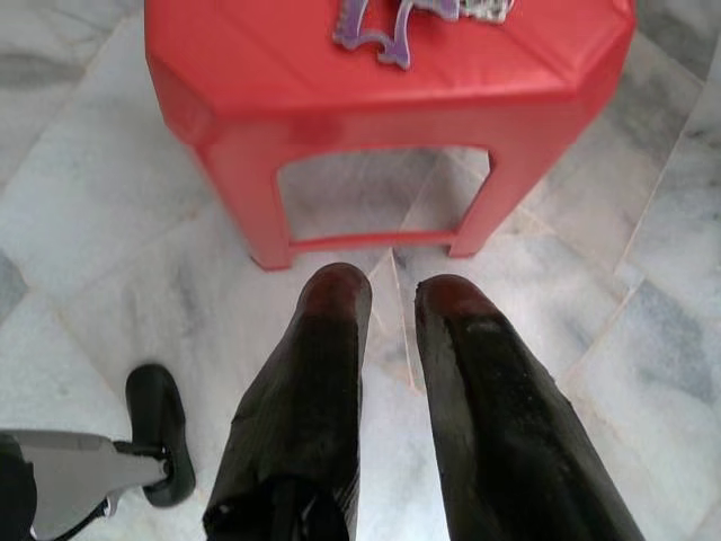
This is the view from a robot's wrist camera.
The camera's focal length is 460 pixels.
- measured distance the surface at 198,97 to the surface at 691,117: 76.1 cm
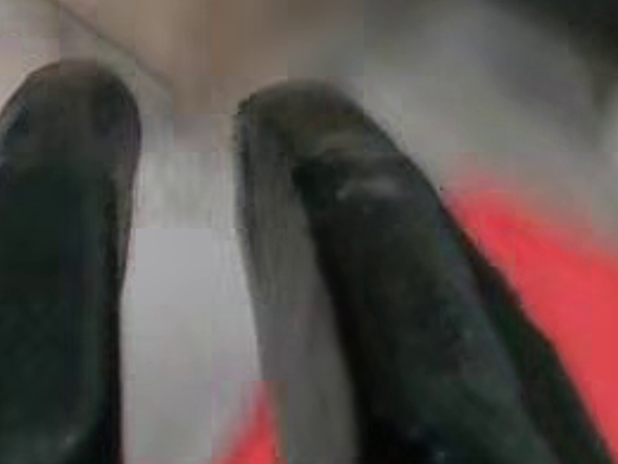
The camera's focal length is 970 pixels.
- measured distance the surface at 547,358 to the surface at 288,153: 2.4 cm
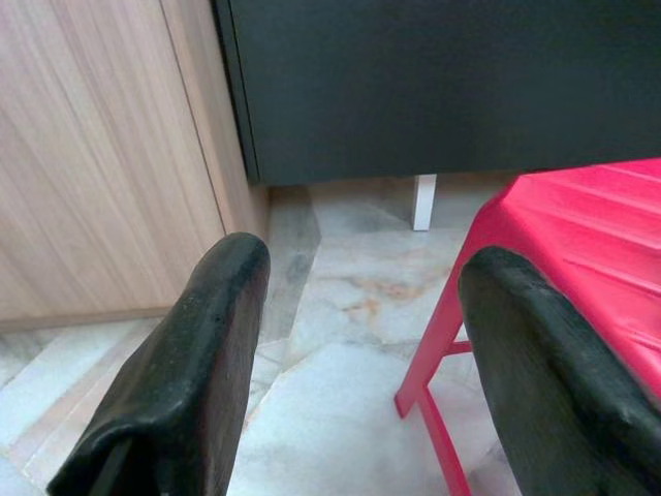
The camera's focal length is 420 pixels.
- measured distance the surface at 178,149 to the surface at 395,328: 49.2 cm
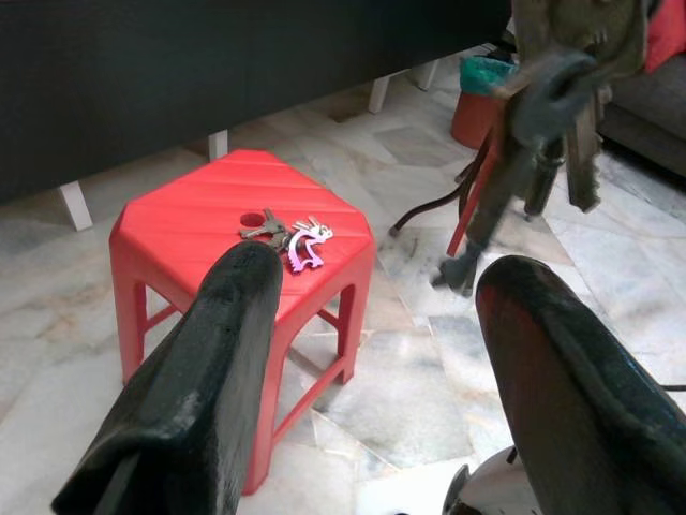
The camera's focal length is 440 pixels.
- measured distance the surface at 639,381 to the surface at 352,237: 53.3 cm
